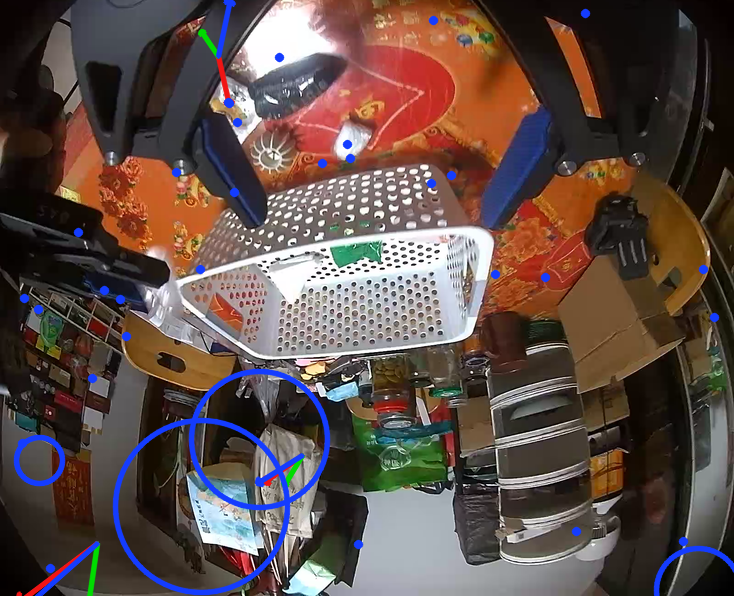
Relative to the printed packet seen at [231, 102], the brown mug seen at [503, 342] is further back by 13.4 in.
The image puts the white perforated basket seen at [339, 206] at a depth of 9.0 in.
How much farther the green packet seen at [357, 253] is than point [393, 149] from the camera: 4.1 in.
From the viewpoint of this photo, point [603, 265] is 14.1 in away.
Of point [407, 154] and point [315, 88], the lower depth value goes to point [315, 88].
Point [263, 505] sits 27.6 in from the camera.
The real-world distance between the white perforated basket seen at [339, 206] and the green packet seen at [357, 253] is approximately 5.1 in.
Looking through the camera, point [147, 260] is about 5.4 in away.
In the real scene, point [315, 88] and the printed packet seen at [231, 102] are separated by 3.5 in, point to point.
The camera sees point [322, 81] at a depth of 6.2 in.
